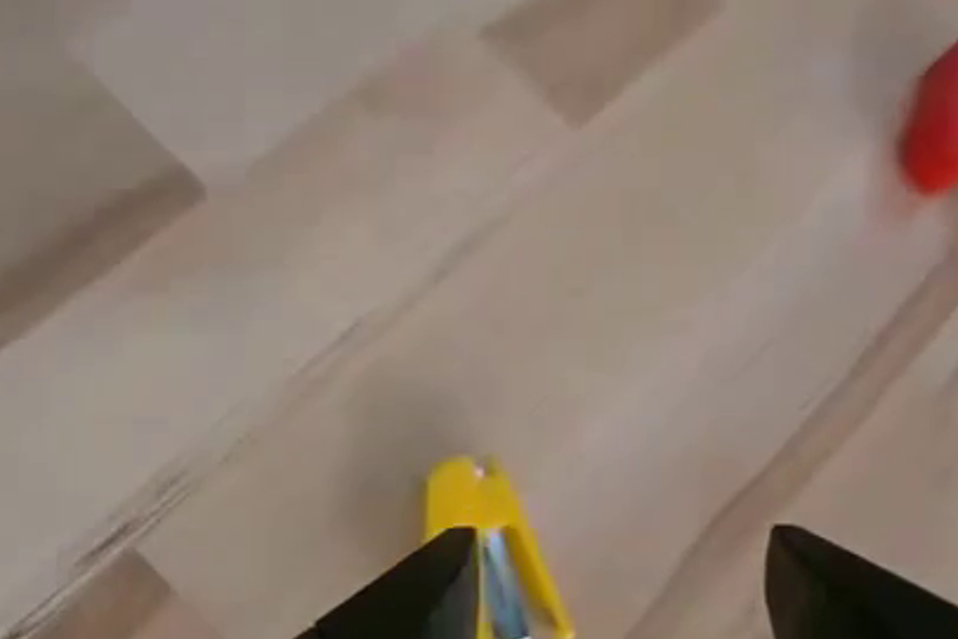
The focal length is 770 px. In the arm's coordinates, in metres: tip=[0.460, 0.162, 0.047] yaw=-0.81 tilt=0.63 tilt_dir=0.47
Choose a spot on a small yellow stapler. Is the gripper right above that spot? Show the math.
Small yellow stapler: pixel (470, 493)
Where the gripper would land: (564, 573)
Offset right in the picture ≈ -0.020 m
Offset up in the picture ≈ 0.014 m
Picture right, in the arm's axes = (cos(yaw), sin(yaw)) = (cos(-0.81), sin(-0.81)) = (0.689, -0.724)
Picture up, in the arm's axes = (-sin(yaw), cos(yaw)) = (0.724, 0.689)
Move = offset right × picture right + offset up × picture up = -0.020 × (0.689, -0.724) + 0.014 × (0.724, 0.689) = (-0.004, 0.024) m
Target = tip + move = (0.460, 0.162) + (-0.004, 0.024) = (0.456, 0.186) m
Distance to move = √((-0.004)² + 0.024²) = 0.024 m
Lined up (within 0.02 m)? 0.024 ≥ 0.02, so no
